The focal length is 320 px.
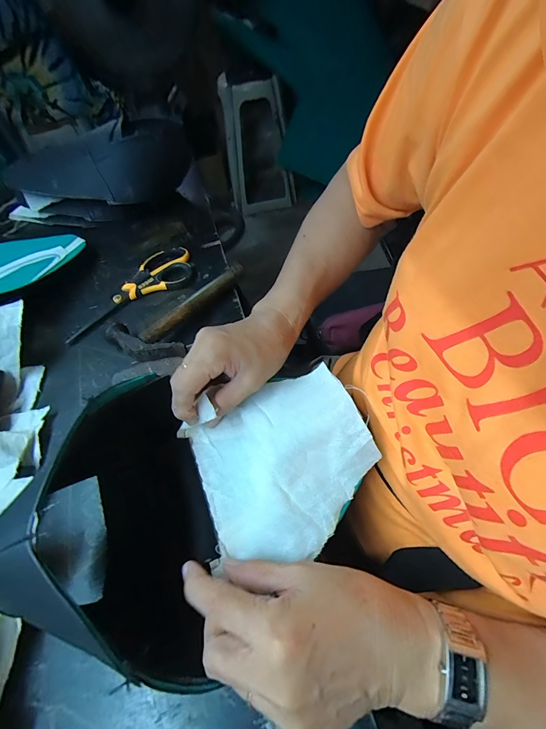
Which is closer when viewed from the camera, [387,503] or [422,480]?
[422,480]

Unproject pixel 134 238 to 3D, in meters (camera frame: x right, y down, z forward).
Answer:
(-0.228, -0.207, 0.527)

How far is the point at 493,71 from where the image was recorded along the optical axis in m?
0.166

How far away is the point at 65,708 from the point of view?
0.738ft

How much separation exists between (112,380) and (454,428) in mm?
331

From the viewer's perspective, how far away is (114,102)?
1.464m

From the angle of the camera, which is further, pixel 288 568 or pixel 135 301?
pixel 135 301

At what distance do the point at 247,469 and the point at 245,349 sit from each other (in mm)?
105

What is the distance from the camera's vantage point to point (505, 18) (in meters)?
0.157

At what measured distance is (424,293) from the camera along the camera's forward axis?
21.7cm

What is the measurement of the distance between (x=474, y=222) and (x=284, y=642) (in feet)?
0.812

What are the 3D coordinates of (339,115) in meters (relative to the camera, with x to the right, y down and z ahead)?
(0.341, -1.283, 1.653)

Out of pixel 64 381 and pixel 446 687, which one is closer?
pixel 446 687

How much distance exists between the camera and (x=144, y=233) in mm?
540

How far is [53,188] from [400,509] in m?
0.631

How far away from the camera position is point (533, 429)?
0.157m

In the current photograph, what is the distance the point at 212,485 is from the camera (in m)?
0.274

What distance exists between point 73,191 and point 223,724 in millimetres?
633

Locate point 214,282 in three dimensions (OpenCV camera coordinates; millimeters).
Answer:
(-75, -106, 412)

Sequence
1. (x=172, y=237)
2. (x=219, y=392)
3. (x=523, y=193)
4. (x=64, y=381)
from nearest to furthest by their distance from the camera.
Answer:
(x=523, y=193) → (x=219, y=392) → (x=64, y=381) → (x=172, y=237)

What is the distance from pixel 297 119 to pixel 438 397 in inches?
67.21

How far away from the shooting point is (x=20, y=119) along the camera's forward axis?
136.3cm

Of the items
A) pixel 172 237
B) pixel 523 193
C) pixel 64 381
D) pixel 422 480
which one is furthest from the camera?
pixel 172 237
